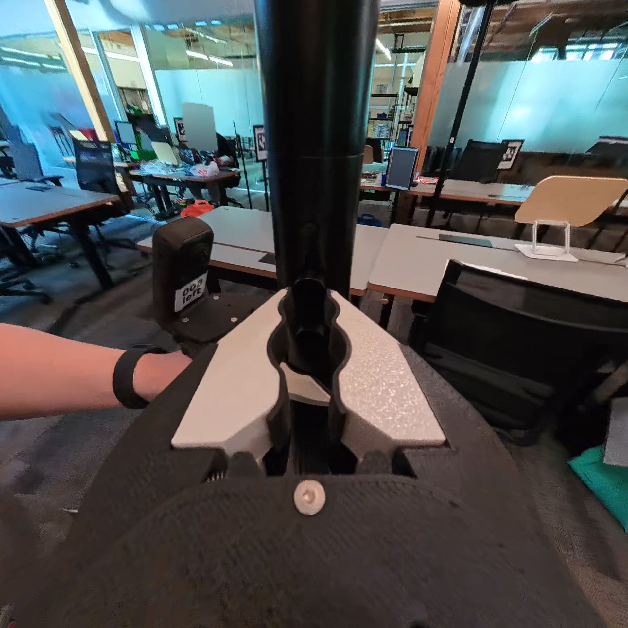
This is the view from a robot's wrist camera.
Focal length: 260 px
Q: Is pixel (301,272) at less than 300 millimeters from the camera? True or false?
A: true
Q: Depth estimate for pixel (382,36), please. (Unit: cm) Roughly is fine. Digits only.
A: 391
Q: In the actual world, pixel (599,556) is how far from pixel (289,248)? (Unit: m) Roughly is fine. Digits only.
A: 1.69
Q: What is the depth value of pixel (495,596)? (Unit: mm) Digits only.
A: 39
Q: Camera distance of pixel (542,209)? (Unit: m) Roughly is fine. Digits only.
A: 1.21
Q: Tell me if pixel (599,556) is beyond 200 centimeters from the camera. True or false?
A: false
